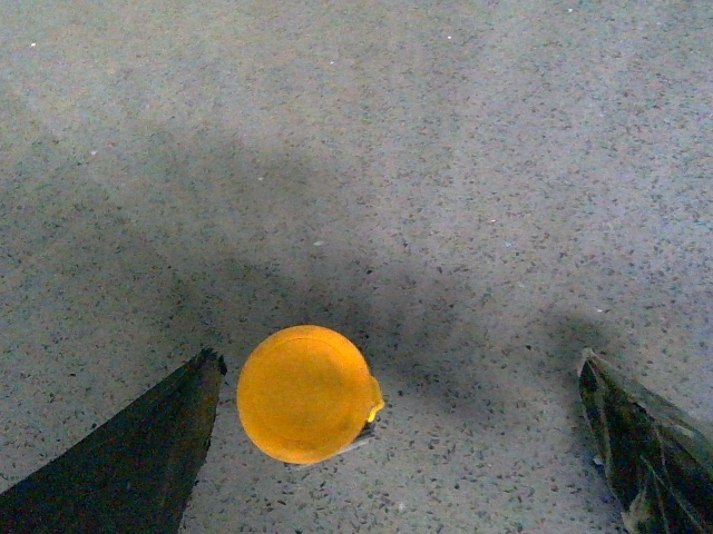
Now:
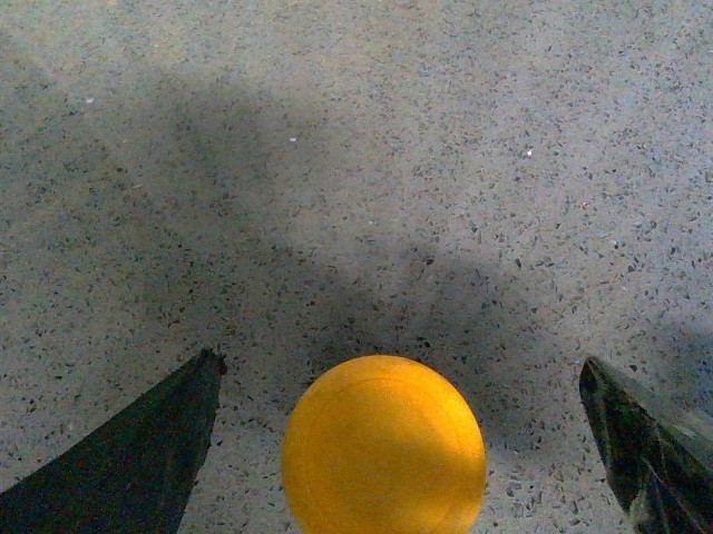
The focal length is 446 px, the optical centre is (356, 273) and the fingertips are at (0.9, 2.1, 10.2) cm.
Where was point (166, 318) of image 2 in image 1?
[159, 325]
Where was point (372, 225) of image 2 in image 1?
[324, 244]
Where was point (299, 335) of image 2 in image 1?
[265, 333]
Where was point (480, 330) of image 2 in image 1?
[409, 323]
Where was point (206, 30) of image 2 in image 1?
[189, 92]
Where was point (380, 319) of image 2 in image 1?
[330, 318]
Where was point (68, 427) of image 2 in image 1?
[81, 413]
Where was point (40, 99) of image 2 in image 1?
[53, 153]
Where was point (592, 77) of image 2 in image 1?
[501, 120]
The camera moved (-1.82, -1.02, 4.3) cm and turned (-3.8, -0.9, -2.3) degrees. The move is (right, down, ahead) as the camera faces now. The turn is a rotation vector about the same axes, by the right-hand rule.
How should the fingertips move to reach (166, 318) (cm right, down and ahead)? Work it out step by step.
Match in image 1: (159, 325)
Lens distortion: small
With the camera's turn undone = (159, 325) rotated by (3.8, 0.9, 2.3) degrees = (167, 287)
Parallax in y = 287 - 318 = -31 px
Pixels from centre = 287 - 273 = 14 px
Depth = (focal length × move down - pixels from centre × move ahead) / parallax = (446 × (-1.02) - 14 × 4.3) / (-31) = (-454.92 - 60.2) / (-31) = -515.12 / (-31) = 16.6 cm
Right of the camera = (x - centre x) × depth / focal length = (166 - 356) × 16.6 / 446 = -7.1 cm
Down from the camera = (y - centre y) × depth / focal length = (318 - 273) × 16.6 / 446 = 1.7 cm
Offset = (right, down, depth) - fingertips = (-7.1, 1.7, 16.6) - (0.9, 2.1, 10.2) = (-8.0, -0.4, 6.4) cm
Between the fingers? no
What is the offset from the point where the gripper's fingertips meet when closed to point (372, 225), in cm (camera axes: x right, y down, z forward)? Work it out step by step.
Match in image 1: (324, 244)
Lens distortion: small
With the camera's turn undone = (324, 244) rotated by (3.8, 0.9, 2.3) degrees = (333, 213)
Parallax in x = 333 - 372 = -39 px
Pixels from centre = 333 - 356 = -23 px
Depth = (focal length × move right - pixels from centre × move ahead) / parallax = (446 × (-1.82) - (-23) × 4.3) / (-39) = (-811.72 - (-98.9)) / (-39) = -712.82 / (-39) = 18.3 cm
Right of the camera = (x - centre x) × depth / focal length = (372 - 356) × 18.3 / 446 = 0.7 cm
Down from the camera = (y - centre y) × depth / focal length = (225 - 273) × 18.3 / 446 = -2.0 cm
Offset = (right, down, depth) - fingertips = (0.7, -2.0, 18.3) - (0.9, 2.1, 10.2) = (-0.2, -4.1, 8.1) cm
Between the fingers? no
